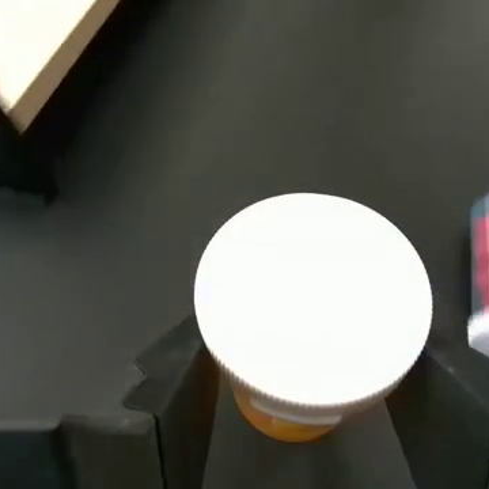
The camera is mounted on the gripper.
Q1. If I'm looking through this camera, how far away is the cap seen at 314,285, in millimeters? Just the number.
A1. 83

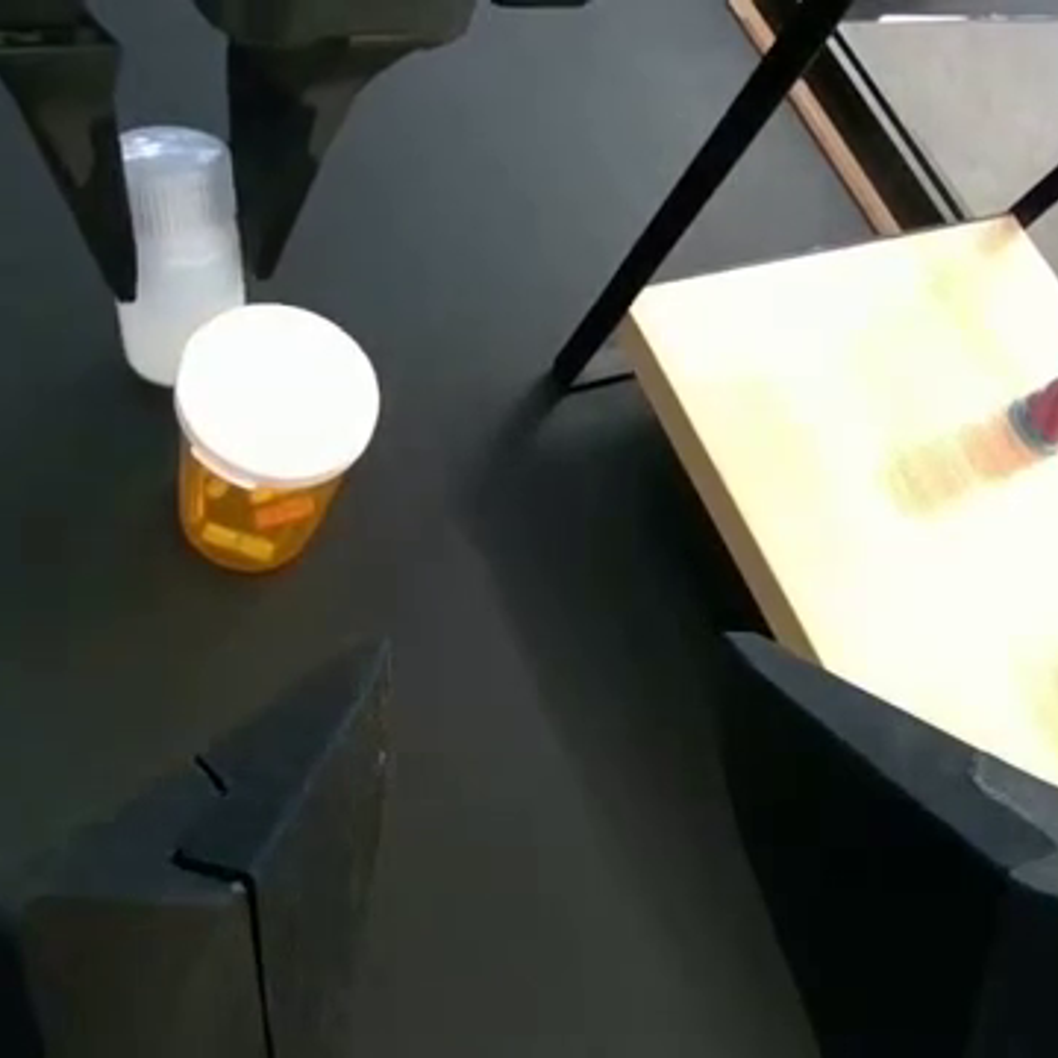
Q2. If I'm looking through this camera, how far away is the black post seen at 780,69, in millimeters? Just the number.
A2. 212

